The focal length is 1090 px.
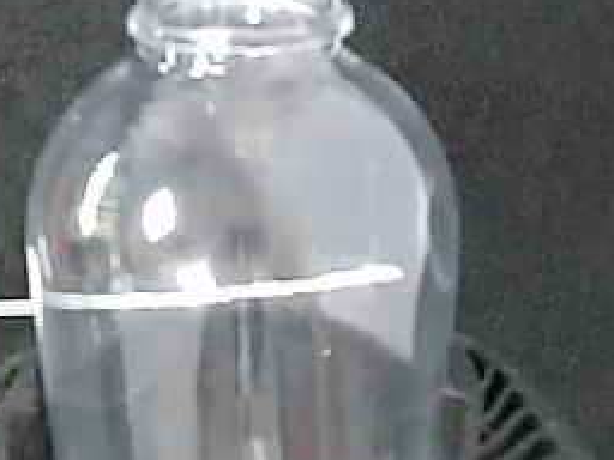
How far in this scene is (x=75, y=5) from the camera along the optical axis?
0.224 meters

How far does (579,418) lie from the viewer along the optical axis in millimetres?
213

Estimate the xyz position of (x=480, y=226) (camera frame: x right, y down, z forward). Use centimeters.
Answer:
(3.4, -0.1, 21.8)

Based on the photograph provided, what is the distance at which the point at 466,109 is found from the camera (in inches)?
8.71

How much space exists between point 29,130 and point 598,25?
117 millimetres

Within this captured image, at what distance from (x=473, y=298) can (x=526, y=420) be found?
0.333ft

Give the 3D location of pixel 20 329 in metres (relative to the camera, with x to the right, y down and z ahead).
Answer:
(-0.057, 0.020, 0.215)

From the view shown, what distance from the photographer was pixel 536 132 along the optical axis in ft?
0.724

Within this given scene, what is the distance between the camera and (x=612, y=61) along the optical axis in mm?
223

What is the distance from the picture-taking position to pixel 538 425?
11.4 centimetres

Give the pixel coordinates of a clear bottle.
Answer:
[238, 329]

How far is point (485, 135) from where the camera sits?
0.221m

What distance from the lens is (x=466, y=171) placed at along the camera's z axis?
0.720 ft
